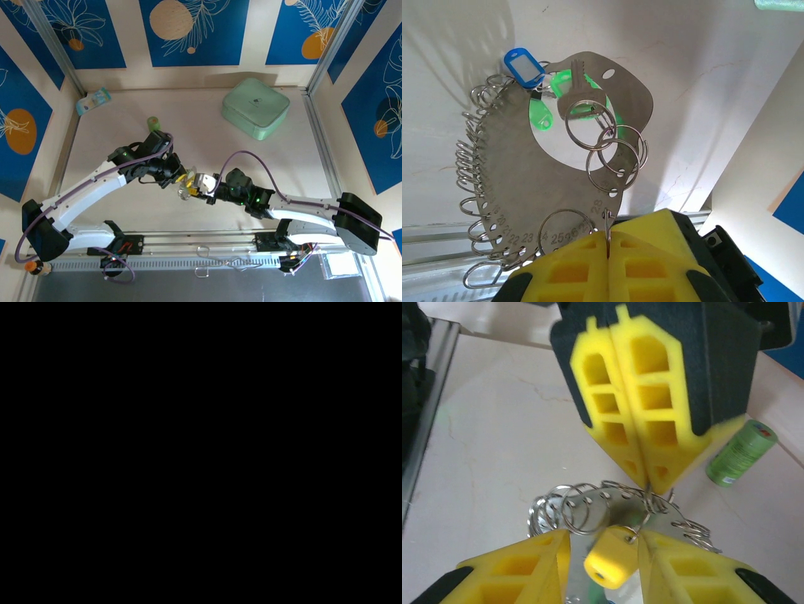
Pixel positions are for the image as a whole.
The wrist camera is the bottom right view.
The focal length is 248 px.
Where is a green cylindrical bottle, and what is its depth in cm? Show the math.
Location: (741, 453)
Edges: (715, 482), (767, 426)
Apparent span = √((767 − 715)² + (482 − 426)²) = 76 px
True span ≈ 11.4 cm
Depth = focal length × true span ÷ apparent span = 248 × 11.4 ÷ 76 = 37.2 cm
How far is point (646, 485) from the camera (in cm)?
9.4
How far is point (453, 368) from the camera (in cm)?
41.2
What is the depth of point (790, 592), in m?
0.302
